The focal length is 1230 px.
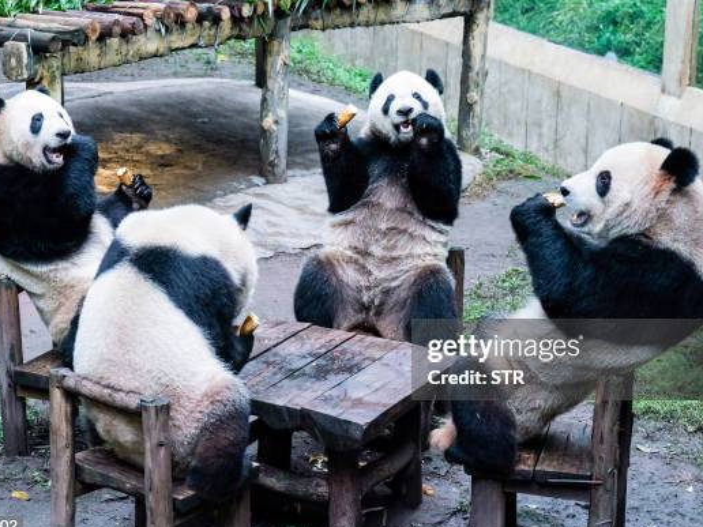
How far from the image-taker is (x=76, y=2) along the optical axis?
876 centimetres

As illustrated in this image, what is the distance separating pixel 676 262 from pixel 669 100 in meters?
6.44

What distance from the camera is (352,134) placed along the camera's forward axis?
11.1 metres

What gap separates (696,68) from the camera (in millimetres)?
10737

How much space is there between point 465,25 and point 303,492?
22.8 ft

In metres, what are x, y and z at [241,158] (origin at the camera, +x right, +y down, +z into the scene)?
(-0.97, -0.92, 10.83)

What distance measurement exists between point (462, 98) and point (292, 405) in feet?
23.6

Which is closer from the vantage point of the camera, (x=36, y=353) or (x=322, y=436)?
(x=322, y=436)

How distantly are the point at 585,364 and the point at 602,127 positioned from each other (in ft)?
22.3

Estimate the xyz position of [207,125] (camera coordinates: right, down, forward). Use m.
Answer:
(-1.35, -1.29, 11.56)

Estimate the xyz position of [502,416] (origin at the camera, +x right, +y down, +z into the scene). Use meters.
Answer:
(0.61, 0.62, 5.01)

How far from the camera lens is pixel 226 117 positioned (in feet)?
39.0

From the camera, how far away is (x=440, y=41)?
1335 cm

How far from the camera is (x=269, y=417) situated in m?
4.84

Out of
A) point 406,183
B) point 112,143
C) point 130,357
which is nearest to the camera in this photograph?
point 130,357

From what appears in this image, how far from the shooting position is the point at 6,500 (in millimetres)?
5638

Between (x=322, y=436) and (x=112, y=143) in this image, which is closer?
(x=322, y=436)

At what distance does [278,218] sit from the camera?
9.72 m

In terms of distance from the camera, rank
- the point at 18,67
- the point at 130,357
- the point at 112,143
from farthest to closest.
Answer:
the point at 112,143, the point at 18,67, the point at 130,357

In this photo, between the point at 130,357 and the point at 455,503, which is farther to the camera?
the point at 455,503

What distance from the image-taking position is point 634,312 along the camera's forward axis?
4.83 m

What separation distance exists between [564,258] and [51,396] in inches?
81.7

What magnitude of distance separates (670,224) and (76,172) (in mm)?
2945
